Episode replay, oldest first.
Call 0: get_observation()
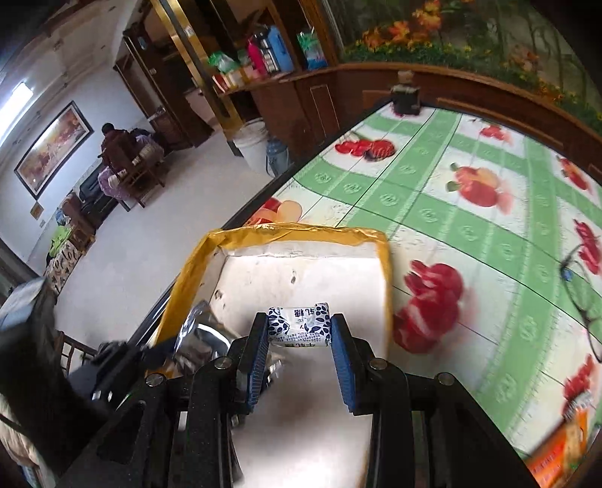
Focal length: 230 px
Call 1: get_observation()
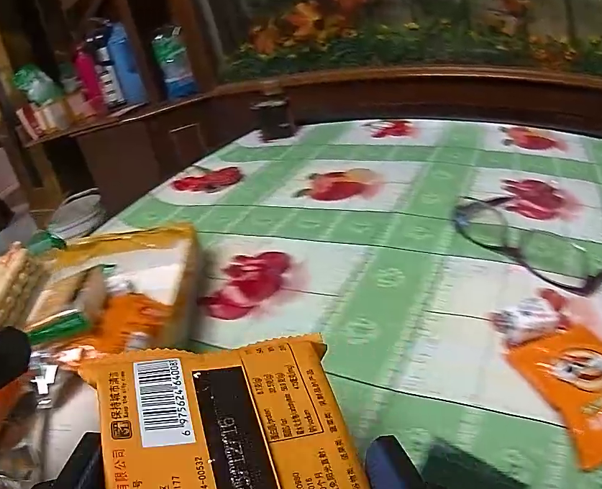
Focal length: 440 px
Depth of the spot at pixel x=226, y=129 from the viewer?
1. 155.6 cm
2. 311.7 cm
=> 1
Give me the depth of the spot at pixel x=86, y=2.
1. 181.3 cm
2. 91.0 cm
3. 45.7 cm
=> 1
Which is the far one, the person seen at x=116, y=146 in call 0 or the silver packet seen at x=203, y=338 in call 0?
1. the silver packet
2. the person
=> 2
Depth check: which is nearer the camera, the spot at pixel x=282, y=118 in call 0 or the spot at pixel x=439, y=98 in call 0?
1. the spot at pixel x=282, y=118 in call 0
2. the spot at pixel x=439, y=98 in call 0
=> 2
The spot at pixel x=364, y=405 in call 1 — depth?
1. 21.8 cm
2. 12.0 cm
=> 1
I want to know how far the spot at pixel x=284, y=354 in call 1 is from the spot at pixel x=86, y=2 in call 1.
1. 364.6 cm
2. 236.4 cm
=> 2
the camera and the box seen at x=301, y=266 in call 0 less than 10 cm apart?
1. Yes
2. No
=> 2
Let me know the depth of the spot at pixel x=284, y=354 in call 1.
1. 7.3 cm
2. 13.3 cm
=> 2
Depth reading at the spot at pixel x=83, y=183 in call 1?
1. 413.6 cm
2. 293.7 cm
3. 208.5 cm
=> 3
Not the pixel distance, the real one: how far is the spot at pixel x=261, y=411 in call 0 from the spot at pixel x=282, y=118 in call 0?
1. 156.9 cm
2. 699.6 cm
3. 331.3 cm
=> 1
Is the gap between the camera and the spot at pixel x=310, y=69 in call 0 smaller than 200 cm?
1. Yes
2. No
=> 1
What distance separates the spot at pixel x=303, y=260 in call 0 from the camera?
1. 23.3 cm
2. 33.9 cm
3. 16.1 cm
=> 1
